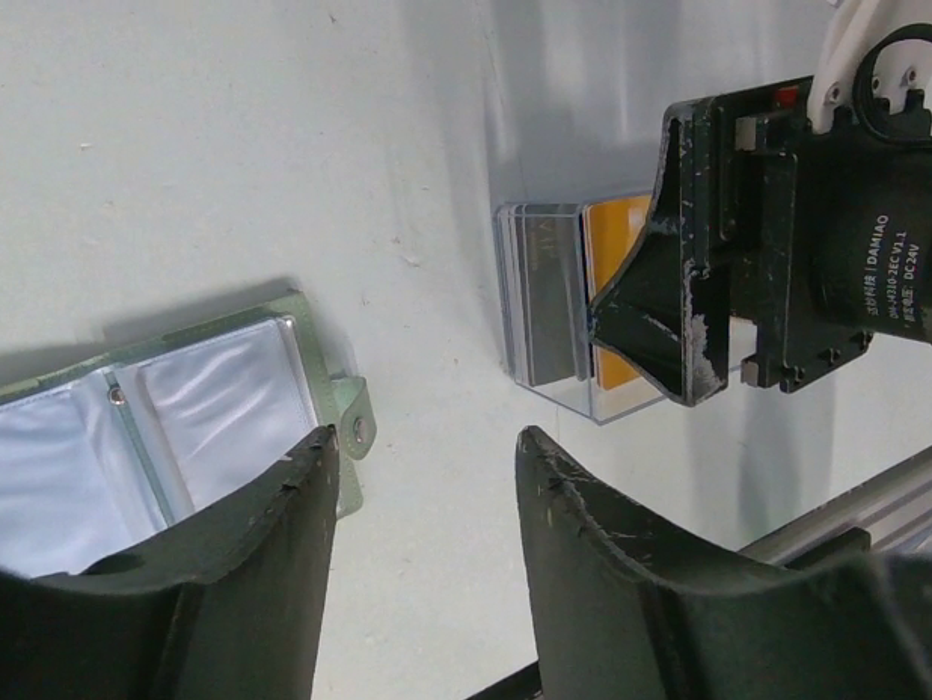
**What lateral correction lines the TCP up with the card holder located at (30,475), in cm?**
14.3 cm left.

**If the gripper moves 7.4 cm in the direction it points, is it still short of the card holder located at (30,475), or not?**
No.

